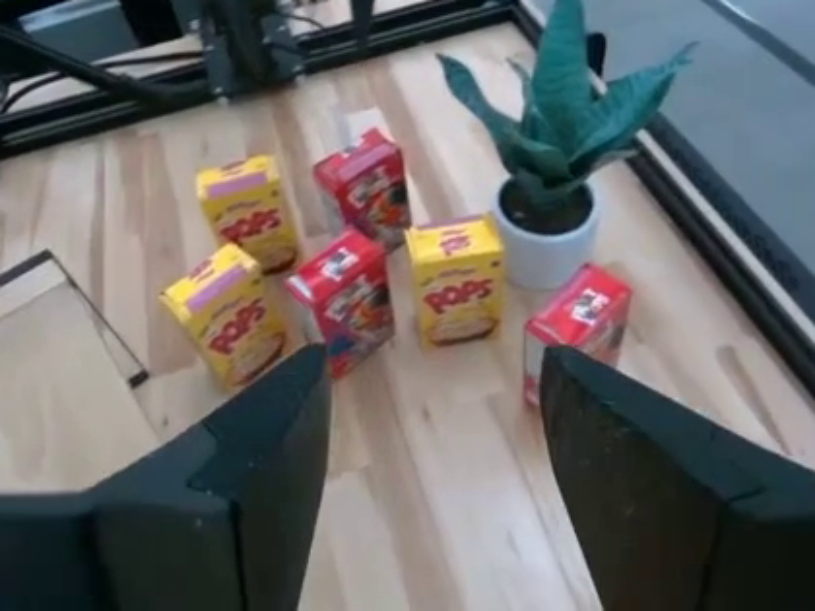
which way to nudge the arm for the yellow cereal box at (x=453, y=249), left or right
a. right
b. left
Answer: a
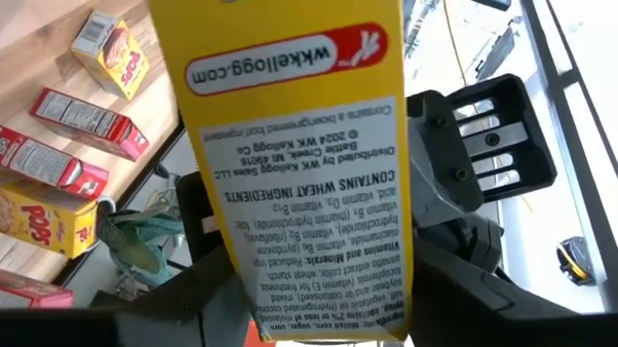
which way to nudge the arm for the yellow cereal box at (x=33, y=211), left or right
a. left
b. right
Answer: a
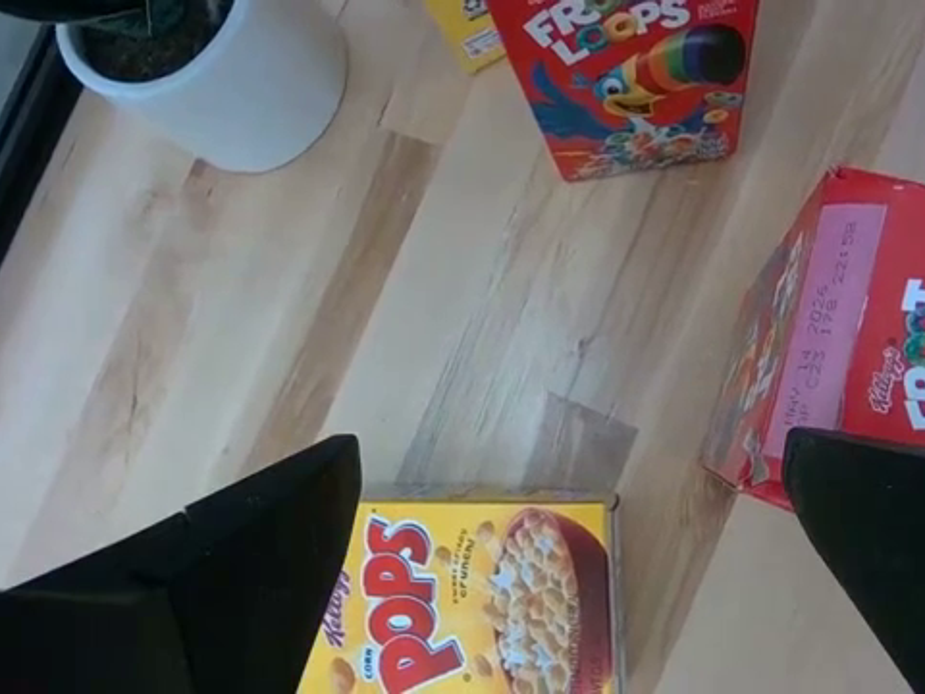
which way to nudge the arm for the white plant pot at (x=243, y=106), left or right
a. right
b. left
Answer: b
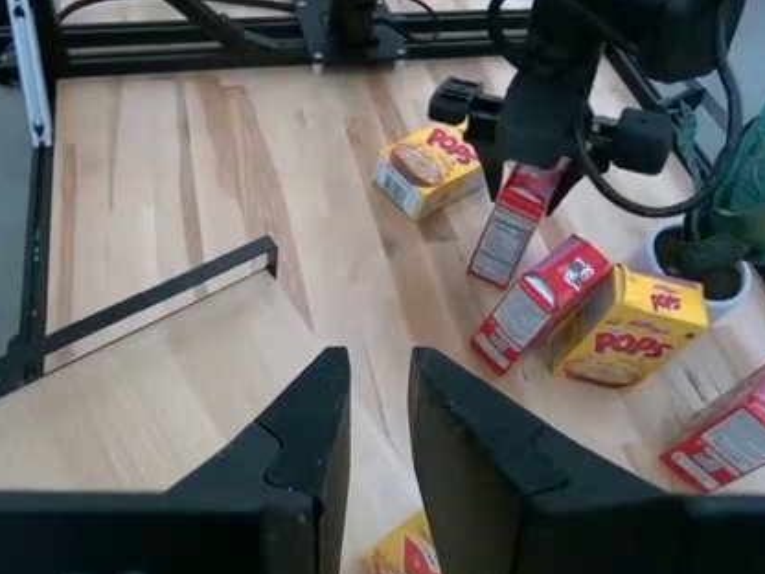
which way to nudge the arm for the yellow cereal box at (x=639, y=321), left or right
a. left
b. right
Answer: b
